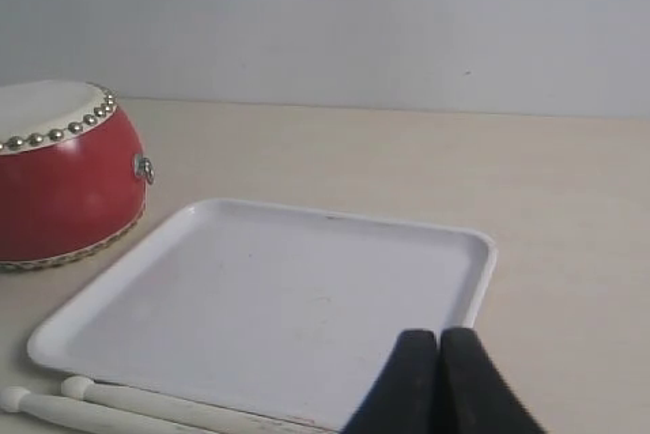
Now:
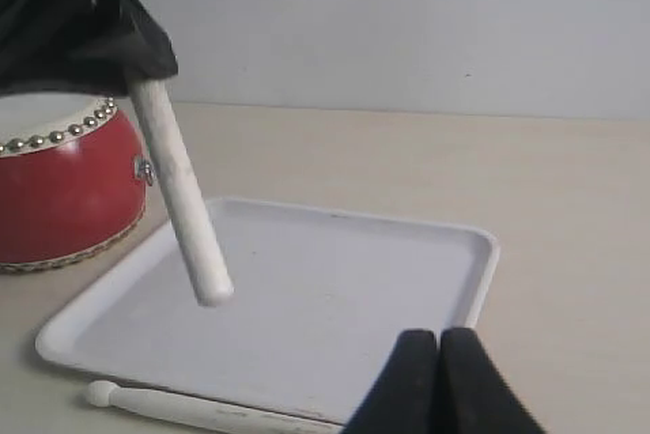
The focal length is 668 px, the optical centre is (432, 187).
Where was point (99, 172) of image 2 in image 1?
[98, 170]
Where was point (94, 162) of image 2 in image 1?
[93, 160]
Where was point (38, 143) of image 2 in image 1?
[38, 141]
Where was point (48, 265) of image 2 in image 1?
[47, 264]
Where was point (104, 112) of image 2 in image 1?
[103, 109]
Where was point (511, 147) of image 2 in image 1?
[513, 150]
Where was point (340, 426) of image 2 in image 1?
[334, 432]
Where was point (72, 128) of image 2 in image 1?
[72, 126]
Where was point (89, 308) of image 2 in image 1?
[85, 307]
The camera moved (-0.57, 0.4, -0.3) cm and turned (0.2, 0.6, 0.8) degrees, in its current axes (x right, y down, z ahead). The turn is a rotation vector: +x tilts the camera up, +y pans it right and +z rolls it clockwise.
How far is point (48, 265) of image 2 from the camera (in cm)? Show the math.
Match in image 1: (47, 264)
Lens distortion: small
Corrected for the turn = (47, 264) rotated by (-0.2, -0.6, -0.8) degrees = (39, 272)
Disparity in x = 39 - 48 = -9 px, too small to triangulate
Estimated depth ≈ 47.9 cm
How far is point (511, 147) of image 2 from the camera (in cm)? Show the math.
Match in image 1: (513, 150)
Lens distortion: small
Corrected for the turn = (513, 150) rotated by (-0.2, -0.6, -0.8) degrees = (505, 151)
Disparity in x = 505 - 511 = -6 px, too small to triangulate
Estimated depth ≈ 62.0 cm
